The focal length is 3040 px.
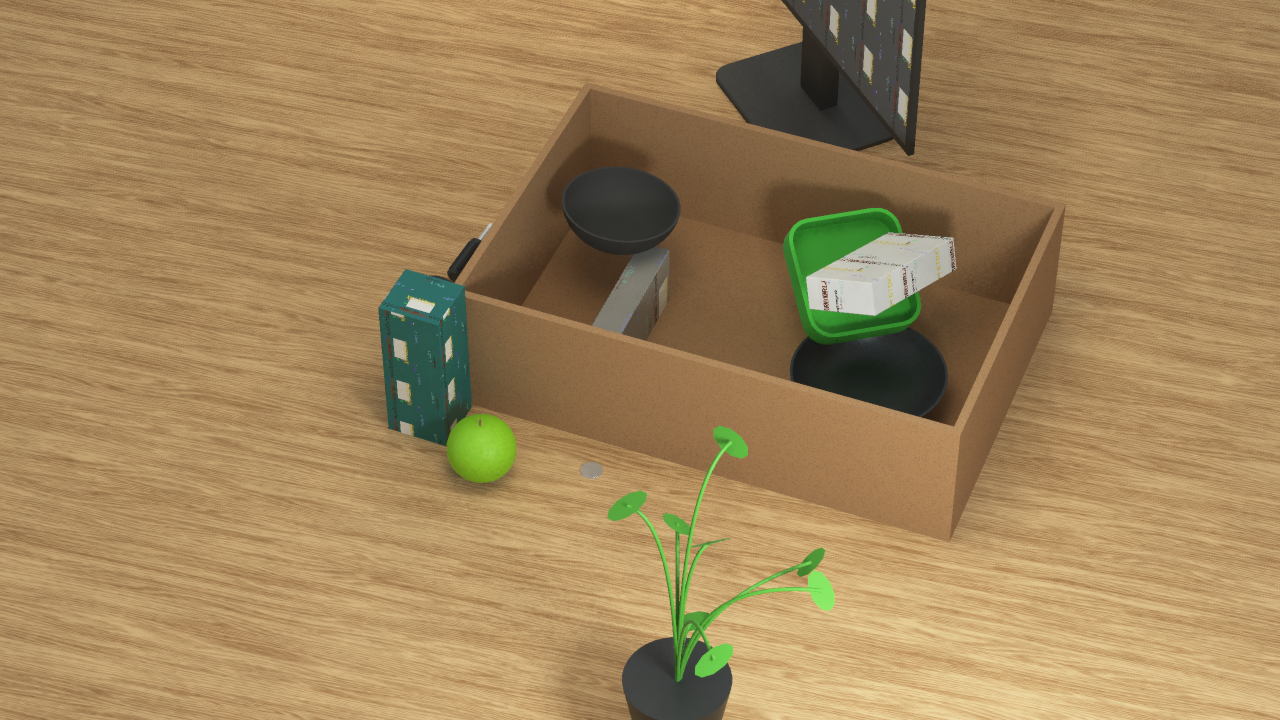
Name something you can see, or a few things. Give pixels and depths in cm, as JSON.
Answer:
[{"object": "bowl", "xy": [620, 209], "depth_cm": 362.1}, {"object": "coin", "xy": [591, 470], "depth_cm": 343.8}]

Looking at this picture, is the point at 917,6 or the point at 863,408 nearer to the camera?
the point at 863,408

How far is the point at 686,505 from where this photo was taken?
133.93 inches

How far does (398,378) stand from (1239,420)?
96.5 centimetres

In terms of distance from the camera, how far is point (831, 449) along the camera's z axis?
3334 millimetres

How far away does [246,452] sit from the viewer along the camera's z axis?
11.360ft

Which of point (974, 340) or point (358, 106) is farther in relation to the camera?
point (358, 106)

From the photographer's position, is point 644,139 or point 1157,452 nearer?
point 1157,452

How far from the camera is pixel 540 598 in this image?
3.304 m

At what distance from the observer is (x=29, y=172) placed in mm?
3811

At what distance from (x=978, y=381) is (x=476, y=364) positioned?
0.579m

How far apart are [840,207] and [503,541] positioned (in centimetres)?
60.9

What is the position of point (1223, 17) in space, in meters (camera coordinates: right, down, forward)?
(0.773, -0.454, 4.029)

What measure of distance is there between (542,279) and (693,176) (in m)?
0.223

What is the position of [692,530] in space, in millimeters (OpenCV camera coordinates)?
(51, 166, 2955)

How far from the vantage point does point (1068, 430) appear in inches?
137.16

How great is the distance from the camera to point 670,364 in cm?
334.2

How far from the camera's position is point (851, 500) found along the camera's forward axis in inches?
132.93
